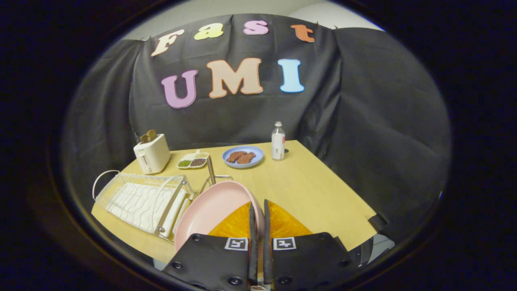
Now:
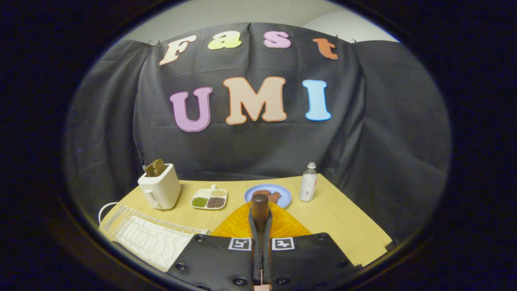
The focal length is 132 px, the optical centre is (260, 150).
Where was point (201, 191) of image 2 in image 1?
[187, 155]
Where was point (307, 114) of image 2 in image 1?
[281, 87]
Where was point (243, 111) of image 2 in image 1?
[223, 86]
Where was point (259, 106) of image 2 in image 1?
[238, 82]
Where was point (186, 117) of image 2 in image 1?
[176, 96]
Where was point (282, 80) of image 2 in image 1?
[259, 60]
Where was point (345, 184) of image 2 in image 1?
[325, 154]
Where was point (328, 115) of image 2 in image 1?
[301, 88]
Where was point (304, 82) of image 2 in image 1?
[279, 61]
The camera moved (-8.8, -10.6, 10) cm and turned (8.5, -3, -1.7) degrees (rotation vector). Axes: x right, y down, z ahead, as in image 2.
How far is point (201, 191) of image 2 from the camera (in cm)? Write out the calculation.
Match in image 1: (187, 155)
Lens distortion: too large to triangulate
Depth ≈ 57.7 cm
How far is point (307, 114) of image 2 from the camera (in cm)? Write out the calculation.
Match in image 1: (281, 87)
Lens distortion: too large to triangulate
Depth ≈ 74.0 cm
